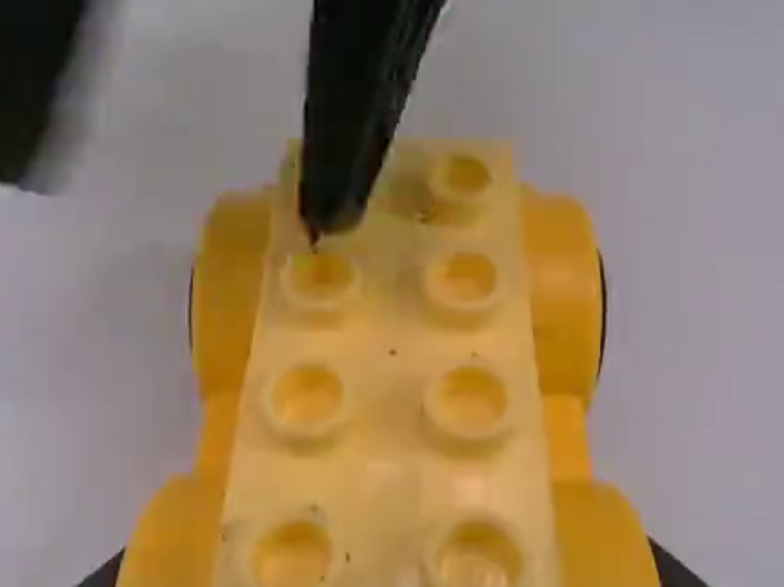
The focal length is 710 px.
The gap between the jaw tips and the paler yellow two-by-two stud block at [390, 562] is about 35 mm.
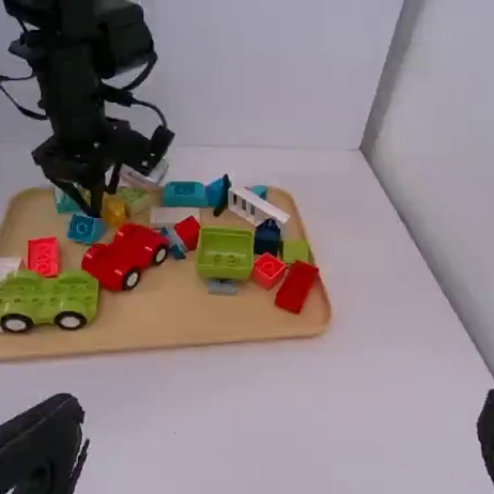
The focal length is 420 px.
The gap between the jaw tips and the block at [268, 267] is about 414 mm.
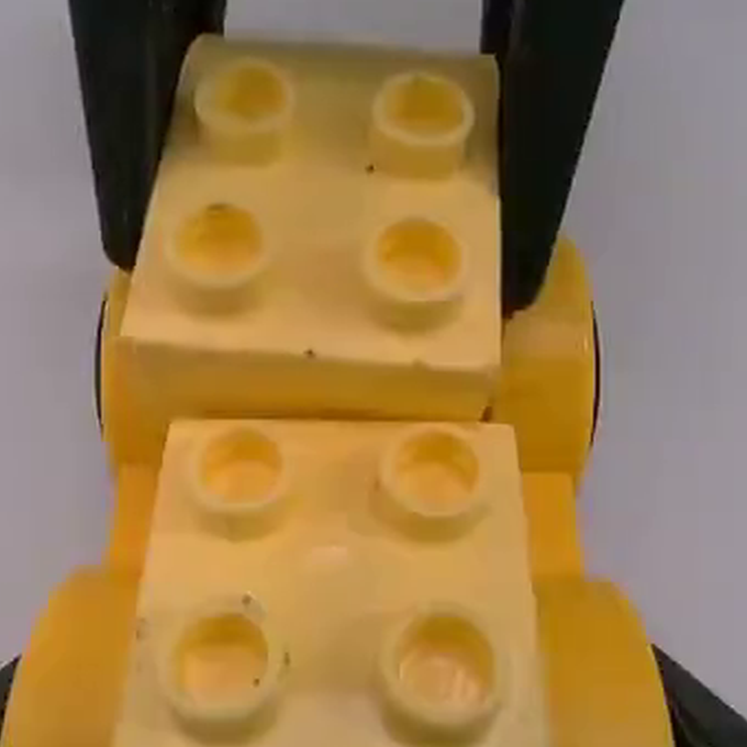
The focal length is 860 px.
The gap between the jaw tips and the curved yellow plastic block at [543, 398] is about 40 mm.
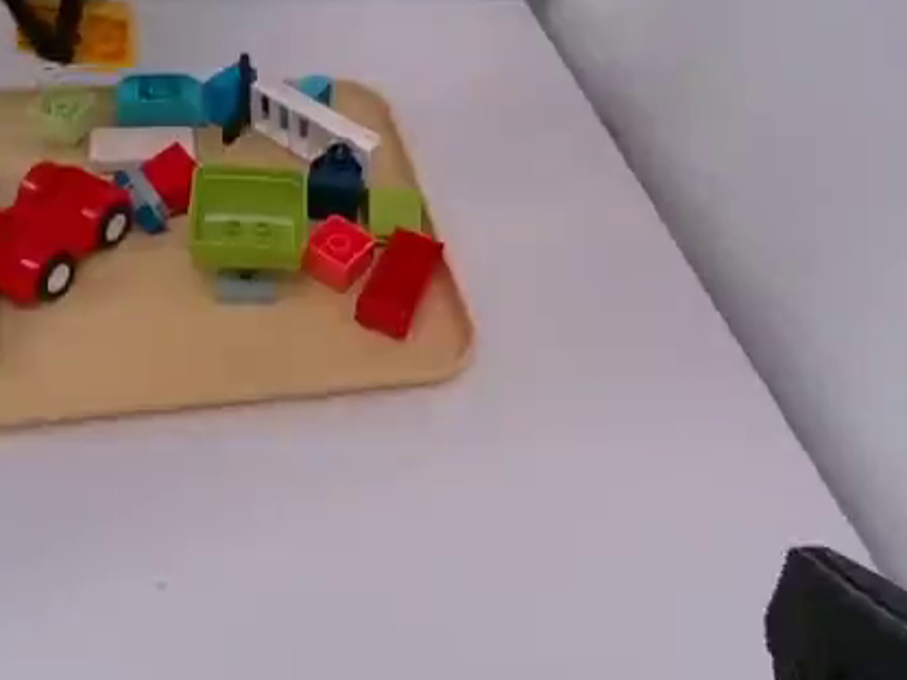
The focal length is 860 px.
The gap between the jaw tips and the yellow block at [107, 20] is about 419 mm.
